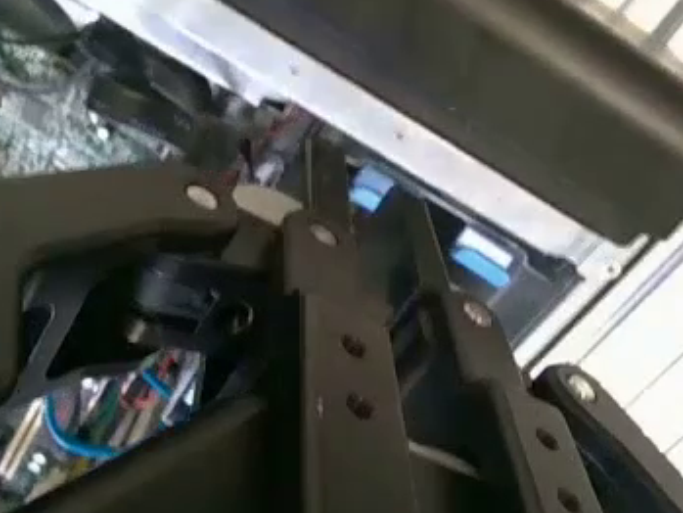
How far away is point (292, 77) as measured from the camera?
0.172m

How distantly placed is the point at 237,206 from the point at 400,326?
34mm

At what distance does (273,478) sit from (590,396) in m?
0.060

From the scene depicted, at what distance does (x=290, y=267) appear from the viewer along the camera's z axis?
11.1 centimetres

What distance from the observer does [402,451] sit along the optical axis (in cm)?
8.2

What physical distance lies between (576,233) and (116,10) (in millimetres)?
158

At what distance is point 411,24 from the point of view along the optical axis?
164 mm

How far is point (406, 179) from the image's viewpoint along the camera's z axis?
196mm

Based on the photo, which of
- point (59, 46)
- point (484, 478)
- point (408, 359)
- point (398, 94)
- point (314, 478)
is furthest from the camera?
point (59, 46)

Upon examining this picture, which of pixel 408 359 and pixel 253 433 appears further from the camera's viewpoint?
pixel 408 359

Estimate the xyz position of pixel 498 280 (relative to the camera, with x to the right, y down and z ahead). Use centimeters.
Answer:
(4.0, 0.6, 20.1)

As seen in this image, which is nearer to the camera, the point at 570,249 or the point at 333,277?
the point at 333,277

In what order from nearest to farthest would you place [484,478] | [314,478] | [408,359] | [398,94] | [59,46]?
1. [314,478]
2. [484,478]
3. [408,359]
4. [398,94]
5. [59,46]

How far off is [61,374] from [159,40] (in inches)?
6.86

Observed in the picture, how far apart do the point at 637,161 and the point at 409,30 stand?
0.059 metres

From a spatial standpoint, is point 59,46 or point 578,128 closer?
point 578,128

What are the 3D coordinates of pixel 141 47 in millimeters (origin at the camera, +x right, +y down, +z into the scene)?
(-84, -88, 323)

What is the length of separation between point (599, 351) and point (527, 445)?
0.328 metres

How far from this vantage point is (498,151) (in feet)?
0.576

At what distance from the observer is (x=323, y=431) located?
0.259 ft

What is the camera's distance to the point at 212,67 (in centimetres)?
24.8

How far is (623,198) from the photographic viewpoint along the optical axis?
0.586ft

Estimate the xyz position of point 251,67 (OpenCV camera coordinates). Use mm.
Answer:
(-20, -42, 171)
